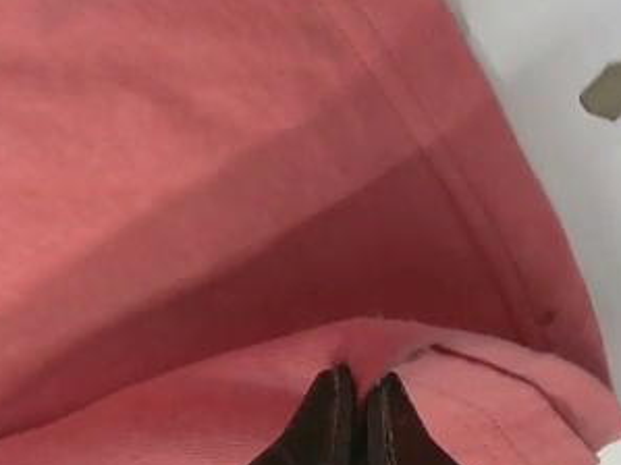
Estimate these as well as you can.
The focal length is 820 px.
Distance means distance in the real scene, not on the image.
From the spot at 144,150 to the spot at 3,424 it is 12.3 cm.
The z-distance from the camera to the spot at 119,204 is 20.8 cm.
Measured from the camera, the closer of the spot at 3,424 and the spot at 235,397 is the spot at 235,397.
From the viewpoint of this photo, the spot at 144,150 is 19.7 cm away.
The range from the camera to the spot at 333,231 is 20.7 cm.
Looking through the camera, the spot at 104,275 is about 22.4 cm away.
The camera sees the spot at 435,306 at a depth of 21.6 cm.
